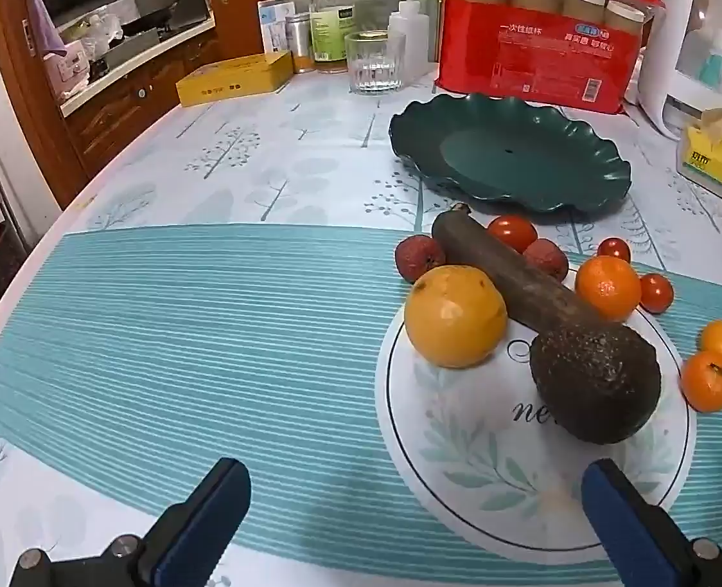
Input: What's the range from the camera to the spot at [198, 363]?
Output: 23.0 cm
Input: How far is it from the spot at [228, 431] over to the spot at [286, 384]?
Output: 4.2 cm
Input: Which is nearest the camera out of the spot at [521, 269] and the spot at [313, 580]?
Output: the spot at [313, 580]
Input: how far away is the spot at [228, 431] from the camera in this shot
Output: 19.9 cm
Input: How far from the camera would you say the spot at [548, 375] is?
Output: 16.6 cm
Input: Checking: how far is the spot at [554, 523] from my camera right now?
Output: 14.8 cm
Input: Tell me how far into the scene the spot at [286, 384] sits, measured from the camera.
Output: 21.6 cm
